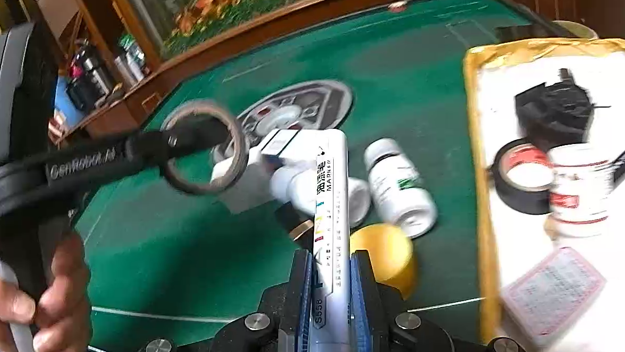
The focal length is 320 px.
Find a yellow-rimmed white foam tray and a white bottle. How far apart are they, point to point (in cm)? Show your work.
Yellow-rimmed white foam tray: at (482, 165), depth ~ 16.9 cm
White bottle: at (401, 181), depth ~ 20.2 cm
Gap in the image plane ~ 4.2 cm
Depth gap = 20.2 - 16.9 = 3.3 cm
Total distance = sqrt(gap in the image plane**2 + depth gap**2) = sqrt(4.2**2 + 3.3**2) = 5.3 cm
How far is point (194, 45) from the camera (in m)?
1.404
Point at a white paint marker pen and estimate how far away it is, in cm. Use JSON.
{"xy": [330, 239], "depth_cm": 12.3}
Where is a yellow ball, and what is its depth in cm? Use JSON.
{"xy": [385, 254], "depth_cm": 16.8}
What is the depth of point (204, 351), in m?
0.071
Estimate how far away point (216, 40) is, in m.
1.330
